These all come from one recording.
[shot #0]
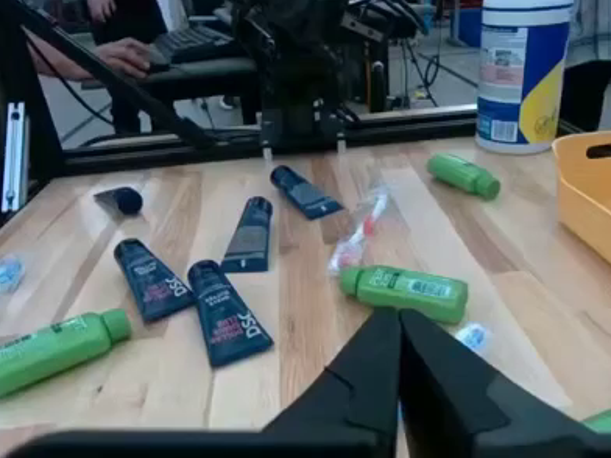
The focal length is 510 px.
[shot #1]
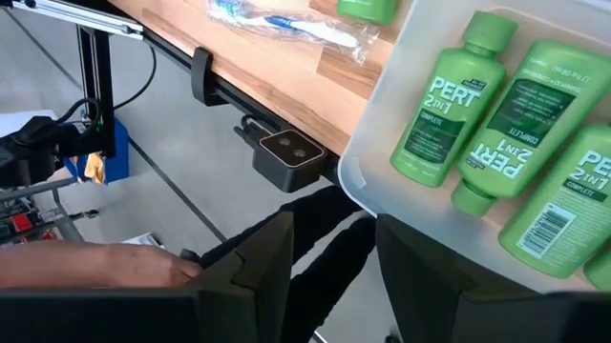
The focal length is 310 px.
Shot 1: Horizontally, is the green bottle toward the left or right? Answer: Right
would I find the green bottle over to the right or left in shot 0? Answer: Left
